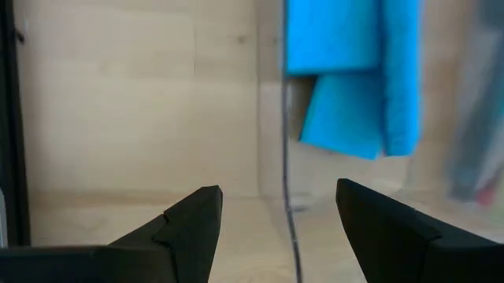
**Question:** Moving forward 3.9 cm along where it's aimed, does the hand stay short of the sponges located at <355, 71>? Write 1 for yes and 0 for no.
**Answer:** 1

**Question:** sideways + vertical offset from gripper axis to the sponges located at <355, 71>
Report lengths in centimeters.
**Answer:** Right by 5.4 cm / up by 4.4 cm

